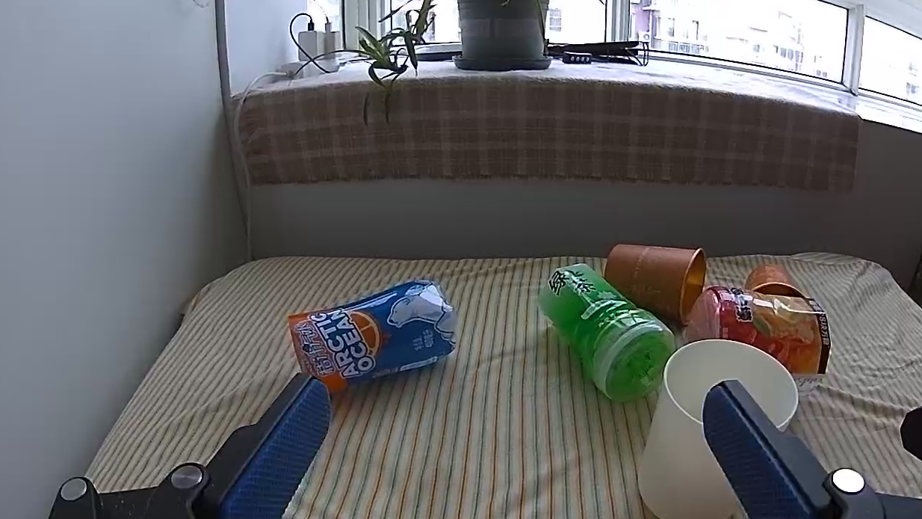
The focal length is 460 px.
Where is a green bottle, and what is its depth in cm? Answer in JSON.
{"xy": [624, 347], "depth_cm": 29.4}
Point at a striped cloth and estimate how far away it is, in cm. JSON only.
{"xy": [566, 121], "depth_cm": 55.5}
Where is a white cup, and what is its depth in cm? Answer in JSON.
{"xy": [687, 489], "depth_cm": 20.5}
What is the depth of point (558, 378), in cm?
34.6
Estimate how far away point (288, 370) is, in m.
0.337
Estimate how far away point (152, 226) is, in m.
0.394
